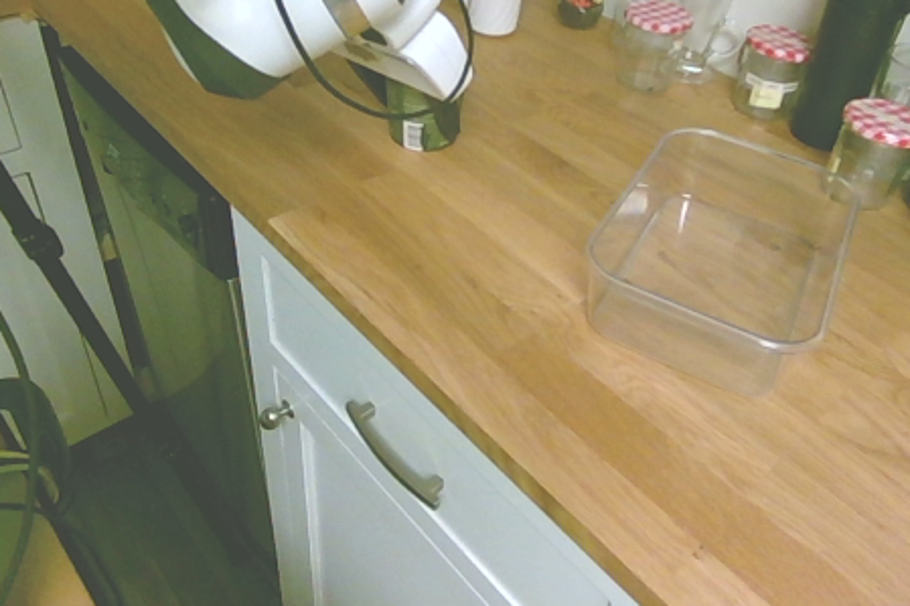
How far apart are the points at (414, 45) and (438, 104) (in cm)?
10.4
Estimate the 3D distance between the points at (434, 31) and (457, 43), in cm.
2.5
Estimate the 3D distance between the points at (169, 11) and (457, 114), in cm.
34.3
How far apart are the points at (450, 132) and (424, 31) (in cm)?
15.8
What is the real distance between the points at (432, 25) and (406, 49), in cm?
3.2
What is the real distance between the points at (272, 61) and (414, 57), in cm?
14.3
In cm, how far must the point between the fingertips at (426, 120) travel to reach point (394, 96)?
4.5
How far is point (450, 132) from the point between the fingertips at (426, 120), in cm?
5.2
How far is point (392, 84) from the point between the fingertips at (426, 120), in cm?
5.3
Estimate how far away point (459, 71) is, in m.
0.700
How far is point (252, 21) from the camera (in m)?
0.534
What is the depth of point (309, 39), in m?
0.554
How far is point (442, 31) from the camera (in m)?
0.674
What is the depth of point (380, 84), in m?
0.832
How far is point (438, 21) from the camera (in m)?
0.673
